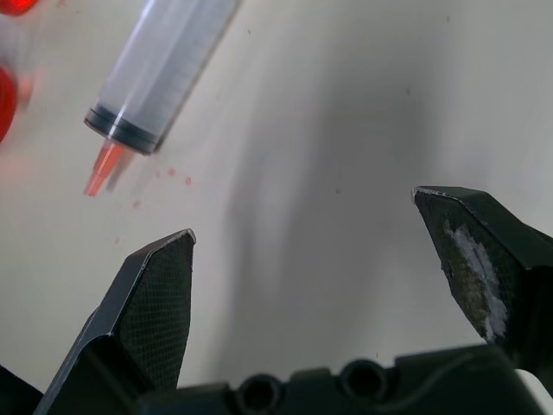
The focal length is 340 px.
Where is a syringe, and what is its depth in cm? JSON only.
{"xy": [175, 35], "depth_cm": 18.7}
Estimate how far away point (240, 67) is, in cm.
17.8
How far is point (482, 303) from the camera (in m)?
0.072
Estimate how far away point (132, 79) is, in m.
0.185
